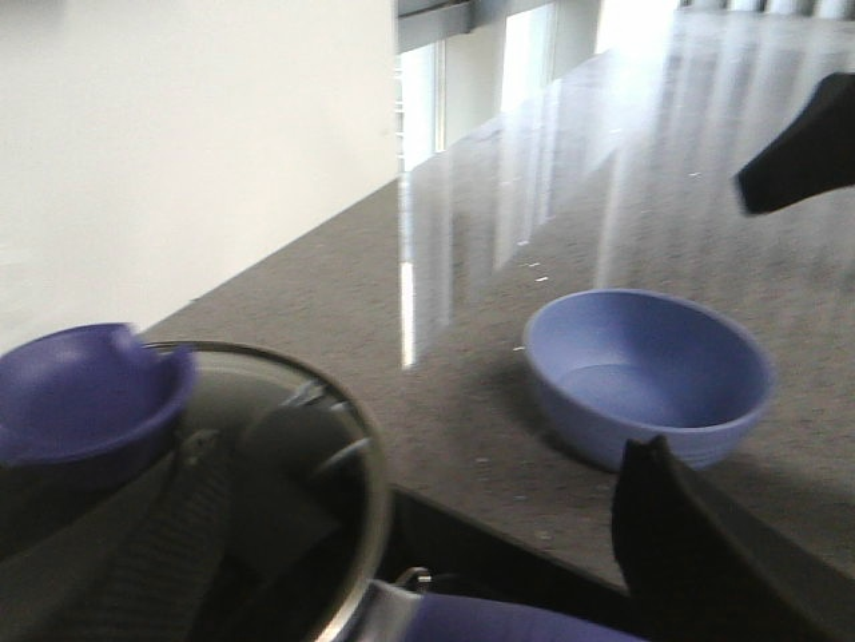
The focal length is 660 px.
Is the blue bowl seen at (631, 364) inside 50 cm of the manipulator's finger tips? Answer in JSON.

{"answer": true}

